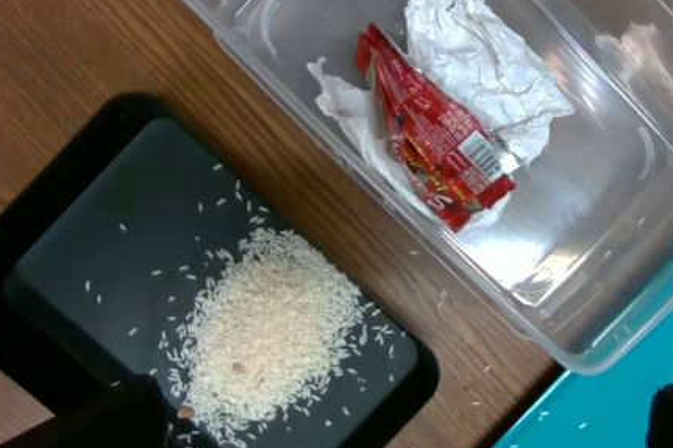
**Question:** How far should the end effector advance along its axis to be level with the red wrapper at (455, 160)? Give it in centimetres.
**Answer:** 23.2 centimetres along the approach axis.

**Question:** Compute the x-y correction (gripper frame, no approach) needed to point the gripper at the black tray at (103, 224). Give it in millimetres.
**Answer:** Aligning the claw with the black tray at (103, 224) in the gripper's own frame takes 206 millimetres to the left and 77 millimetres down.

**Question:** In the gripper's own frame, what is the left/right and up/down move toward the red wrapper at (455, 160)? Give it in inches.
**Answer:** Shift 1.1 inches to the right and 1.2 inches down.

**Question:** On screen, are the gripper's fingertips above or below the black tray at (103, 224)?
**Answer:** In the shot, the gripper's fingertips are below the black tray at (103, 224).

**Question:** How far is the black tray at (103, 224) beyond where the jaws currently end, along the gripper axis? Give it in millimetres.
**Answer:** About 234 millimetres.

